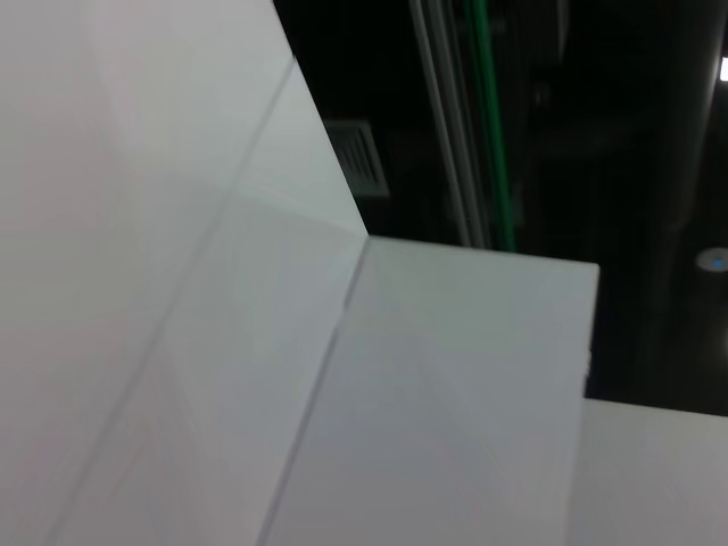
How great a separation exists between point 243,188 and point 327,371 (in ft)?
1.043

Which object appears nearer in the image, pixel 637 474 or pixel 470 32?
pixel 637 474

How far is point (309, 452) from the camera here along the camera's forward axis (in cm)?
89.0

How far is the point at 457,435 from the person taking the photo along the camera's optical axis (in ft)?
2.914

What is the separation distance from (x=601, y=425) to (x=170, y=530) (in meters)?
0.929

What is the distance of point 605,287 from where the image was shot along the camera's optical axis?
2.738 metres

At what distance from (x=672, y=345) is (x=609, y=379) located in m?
0.324

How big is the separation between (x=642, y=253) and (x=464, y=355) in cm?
183.8

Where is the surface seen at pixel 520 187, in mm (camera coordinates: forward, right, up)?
(2336, 551, 300)

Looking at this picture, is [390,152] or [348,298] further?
[390,152]

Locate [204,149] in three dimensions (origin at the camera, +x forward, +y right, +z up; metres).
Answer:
(0.668, -0.146, 0.122)

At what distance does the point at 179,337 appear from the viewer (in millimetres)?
667

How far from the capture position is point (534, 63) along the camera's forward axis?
208.2 cm

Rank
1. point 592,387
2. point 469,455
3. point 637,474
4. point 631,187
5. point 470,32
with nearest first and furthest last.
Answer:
point 469,455
point 637,474
point 470,32
point 631,187
point 592,387

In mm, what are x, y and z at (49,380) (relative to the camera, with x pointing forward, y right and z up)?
(533, -234, -80)

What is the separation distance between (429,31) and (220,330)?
1.298 m

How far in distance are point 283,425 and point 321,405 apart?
7.3 centimetres

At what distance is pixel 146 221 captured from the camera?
1.988 ft

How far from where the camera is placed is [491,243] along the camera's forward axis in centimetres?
243.2

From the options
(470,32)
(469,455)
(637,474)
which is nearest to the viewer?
(469,455)

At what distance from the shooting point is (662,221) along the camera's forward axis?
240.1 centimetres

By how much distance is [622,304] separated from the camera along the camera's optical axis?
2765 mm

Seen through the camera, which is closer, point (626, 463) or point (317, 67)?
point (626, 463)
